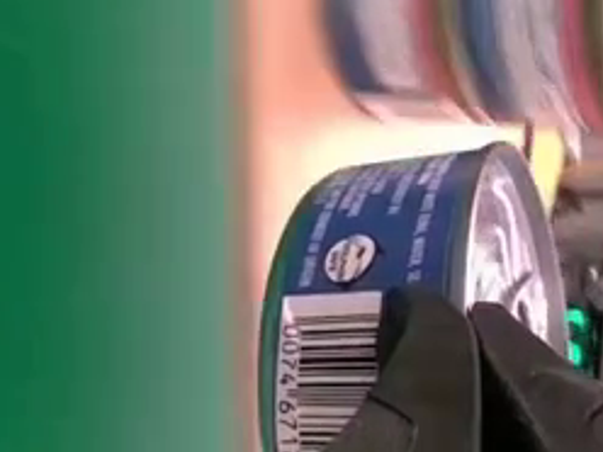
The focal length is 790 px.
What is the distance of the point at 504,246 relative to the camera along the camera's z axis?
0.471ft

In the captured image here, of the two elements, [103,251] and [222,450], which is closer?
[103,251]

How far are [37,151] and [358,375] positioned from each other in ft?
0.80

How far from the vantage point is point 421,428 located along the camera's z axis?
6.9 cm

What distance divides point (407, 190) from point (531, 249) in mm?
30

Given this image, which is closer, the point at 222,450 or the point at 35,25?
the point at 35,25

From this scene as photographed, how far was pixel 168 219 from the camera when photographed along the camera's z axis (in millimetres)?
396

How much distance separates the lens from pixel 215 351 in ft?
1.40

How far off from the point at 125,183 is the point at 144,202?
0.01 m

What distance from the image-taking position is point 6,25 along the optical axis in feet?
1.04

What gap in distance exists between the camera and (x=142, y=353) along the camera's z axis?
384 mm

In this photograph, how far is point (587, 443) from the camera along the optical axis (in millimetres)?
64

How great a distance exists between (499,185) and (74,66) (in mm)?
250

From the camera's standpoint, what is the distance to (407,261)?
12.9cm

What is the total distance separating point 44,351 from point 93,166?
8.1cm

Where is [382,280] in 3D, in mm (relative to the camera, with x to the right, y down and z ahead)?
(14, 9, 129)

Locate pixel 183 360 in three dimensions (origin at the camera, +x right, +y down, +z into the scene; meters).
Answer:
(-0.058, 0.067, 0.408)

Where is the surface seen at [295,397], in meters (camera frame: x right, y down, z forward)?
(-0.001, 0.027, 0.129)

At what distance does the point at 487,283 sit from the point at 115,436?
273mm

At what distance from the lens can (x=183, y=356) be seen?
0.41 meters

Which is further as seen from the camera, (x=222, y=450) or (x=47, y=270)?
(x=222, y=450)
